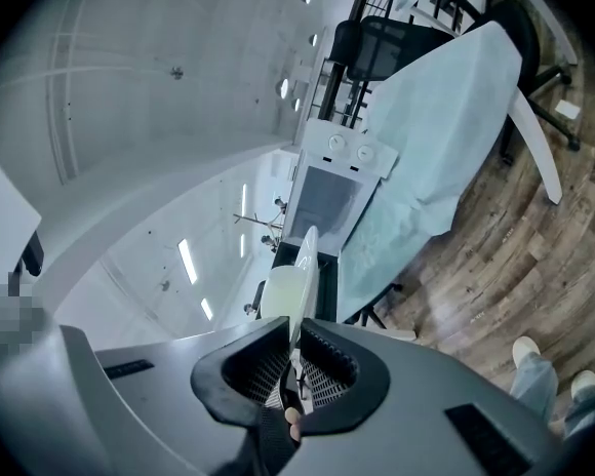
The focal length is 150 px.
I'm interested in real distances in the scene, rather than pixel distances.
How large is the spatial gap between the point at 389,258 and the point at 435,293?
777mm

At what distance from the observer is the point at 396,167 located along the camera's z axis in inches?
12.79

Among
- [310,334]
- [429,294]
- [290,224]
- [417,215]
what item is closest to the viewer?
[310,334]

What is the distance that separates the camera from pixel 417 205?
0.252 m

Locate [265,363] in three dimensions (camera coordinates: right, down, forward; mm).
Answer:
(-19, 74, 75)

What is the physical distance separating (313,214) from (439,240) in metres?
0.924

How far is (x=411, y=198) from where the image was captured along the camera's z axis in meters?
0.258

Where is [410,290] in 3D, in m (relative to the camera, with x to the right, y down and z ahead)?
(0.811, 0.377, 0.925)

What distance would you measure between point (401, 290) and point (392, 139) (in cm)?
109.6

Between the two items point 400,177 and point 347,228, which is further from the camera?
point 347,228

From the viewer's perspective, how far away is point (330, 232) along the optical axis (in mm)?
526

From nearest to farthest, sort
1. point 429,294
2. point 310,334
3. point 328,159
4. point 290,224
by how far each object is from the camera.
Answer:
point 310,334, point 328,159, point 290,224, point 429,294

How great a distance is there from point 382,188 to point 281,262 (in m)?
0.376

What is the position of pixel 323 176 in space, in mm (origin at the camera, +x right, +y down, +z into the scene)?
(72, -169, 408)

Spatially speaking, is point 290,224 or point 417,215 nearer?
point 417,215

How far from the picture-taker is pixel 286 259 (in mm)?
515

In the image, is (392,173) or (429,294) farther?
(429,294)

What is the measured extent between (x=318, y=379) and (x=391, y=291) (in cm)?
135.3

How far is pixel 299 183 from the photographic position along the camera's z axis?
42.6 centimetres

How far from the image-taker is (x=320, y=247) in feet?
1.862

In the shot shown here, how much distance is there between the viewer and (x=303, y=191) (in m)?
0.443

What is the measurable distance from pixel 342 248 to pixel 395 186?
0.306 meters

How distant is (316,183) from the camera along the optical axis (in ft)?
1.388
